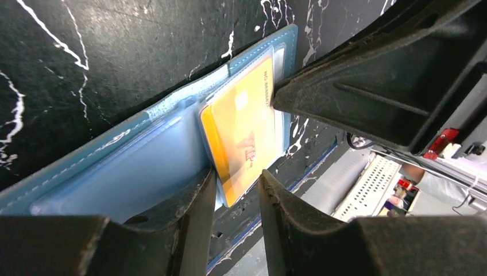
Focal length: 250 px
Within 0.73 inches, is the end effector aimed at the orange credit card? True or false?
false
Are my finger tips less than 4 inches off from the wallet at (137, 164)? True or false?
true
What's the forward offset of the orange credit card from the fingertips along the tool axis?
about 0.6 inches
